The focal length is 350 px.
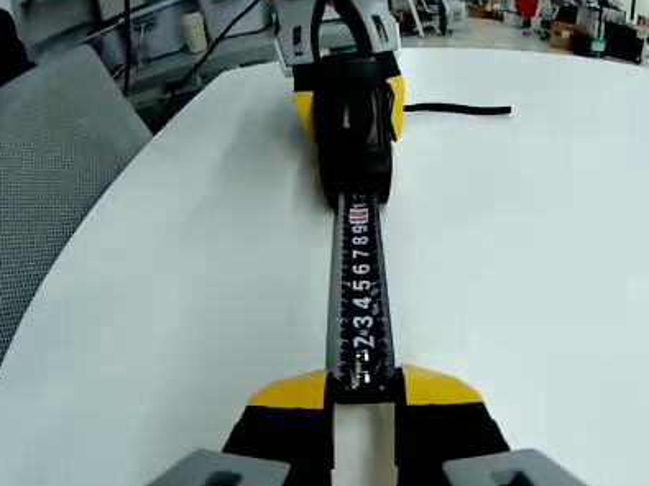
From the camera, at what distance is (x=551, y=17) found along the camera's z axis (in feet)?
10.909

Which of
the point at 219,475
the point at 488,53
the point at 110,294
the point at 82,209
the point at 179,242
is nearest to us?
the point at 219,475

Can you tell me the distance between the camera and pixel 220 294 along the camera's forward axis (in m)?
0.186

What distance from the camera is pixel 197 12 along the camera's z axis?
1000 millimetres

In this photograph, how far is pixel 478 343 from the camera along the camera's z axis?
0.461 ft

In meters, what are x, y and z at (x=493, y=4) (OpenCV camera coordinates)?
(2.640, -3.837, 4.120)

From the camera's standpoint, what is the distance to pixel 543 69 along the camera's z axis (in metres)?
0.405

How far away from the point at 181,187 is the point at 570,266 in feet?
0.946

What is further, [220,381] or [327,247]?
[327,247]

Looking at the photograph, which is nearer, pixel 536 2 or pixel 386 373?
pixel 386 373

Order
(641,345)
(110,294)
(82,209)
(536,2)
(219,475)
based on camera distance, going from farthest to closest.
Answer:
(536,2) > (82,209) > (110,294) > (641,345) > (219,475)

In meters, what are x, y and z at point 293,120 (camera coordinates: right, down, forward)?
(-0.034, -0.124, 0.340)

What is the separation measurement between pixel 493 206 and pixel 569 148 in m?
0.124

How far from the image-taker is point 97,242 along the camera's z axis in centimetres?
23.7

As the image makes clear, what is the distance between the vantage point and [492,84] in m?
0.363

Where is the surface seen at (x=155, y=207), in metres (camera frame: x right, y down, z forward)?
(-0.138, -0.025, 0.258)

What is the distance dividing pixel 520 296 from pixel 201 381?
160 mm

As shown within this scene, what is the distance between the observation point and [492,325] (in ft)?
0.477

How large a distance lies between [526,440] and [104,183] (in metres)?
0.403

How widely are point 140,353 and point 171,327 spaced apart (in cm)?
2.4

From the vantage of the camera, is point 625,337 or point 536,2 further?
point 536,2

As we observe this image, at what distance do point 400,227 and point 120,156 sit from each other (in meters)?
0.323

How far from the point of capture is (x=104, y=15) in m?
1.296
